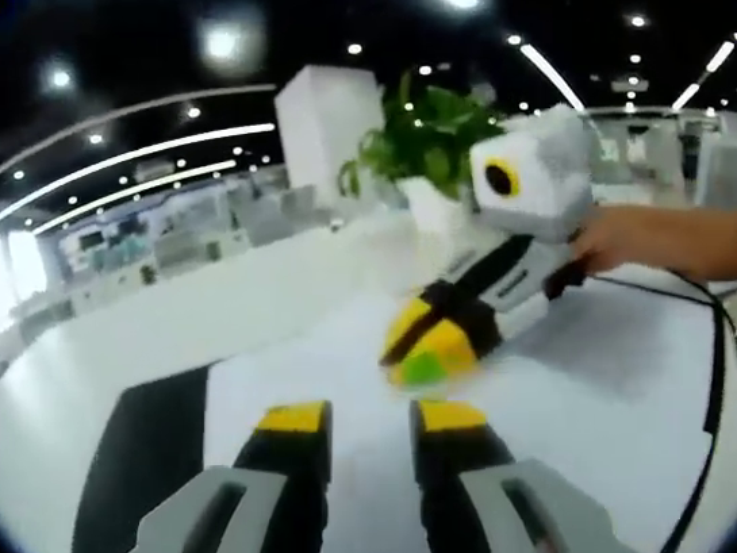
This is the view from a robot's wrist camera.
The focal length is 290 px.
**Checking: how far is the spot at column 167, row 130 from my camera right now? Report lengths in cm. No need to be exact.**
Approx. 331 centimetres

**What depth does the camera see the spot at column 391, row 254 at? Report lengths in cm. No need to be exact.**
Approx. 51 centimetres

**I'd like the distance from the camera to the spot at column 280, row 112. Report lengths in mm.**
Approx. 3346 millimetres

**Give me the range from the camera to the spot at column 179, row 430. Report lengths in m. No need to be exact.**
Approx. 0.16 metres

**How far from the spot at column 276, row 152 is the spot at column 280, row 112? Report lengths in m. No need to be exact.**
Approx. 1.61 metres

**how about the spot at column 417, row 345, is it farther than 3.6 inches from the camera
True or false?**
True

